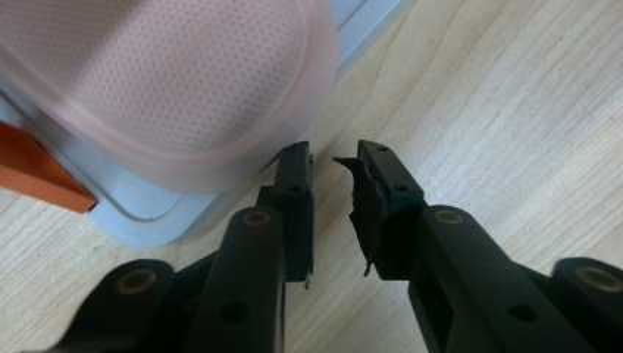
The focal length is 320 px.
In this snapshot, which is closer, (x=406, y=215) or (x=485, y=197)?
(x=406, y=215)

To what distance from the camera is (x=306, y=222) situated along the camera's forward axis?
0.080 m

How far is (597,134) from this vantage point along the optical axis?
0.411 ft

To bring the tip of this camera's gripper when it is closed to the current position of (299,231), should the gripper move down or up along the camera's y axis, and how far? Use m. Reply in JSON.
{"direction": "down", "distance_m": 0.018}

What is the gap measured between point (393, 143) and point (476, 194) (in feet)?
0.127

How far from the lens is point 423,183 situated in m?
0.126

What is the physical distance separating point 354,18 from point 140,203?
0.109 metres

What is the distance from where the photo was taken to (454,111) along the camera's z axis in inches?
4.96

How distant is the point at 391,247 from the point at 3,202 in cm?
15.2

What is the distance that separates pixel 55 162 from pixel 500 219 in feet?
0.574

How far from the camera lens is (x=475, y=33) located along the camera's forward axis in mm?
126

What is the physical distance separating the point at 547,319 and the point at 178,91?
111 millimetres

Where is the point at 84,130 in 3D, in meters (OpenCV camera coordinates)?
(-0.079, -0.016, 0.111)

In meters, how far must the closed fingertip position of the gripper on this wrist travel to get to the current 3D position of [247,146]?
0.026

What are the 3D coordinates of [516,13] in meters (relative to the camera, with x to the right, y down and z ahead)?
(0.082, -0.065, 0.126)

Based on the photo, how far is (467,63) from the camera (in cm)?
12.6

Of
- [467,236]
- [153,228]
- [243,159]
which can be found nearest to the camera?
[467,236]

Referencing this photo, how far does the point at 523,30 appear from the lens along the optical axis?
0.414ft

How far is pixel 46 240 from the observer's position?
12.8cm

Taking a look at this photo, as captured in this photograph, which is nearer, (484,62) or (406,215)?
(406,215)

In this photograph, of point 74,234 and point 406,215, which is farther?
point 74,234

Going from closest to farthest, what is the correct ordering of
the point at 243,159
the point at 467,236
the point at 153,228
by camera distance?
1. the point at 467,236
2. the point at 243,159
3. the point at 153,228

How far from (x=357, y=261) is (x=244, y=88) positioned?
77 millimetres

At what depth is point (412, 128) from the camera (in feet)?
0.414

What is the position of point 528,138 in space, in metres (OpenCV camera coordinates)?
(0.086, -0.015, 0.126)

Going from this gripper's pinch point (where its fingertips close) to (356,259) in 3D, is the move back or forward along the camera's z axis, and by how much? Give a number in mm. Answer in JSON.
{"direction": "forward", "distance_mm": 18}

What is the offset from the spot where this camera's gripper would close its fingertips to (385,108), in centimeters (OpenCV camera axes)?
(2.5, -2.3, 1.9)
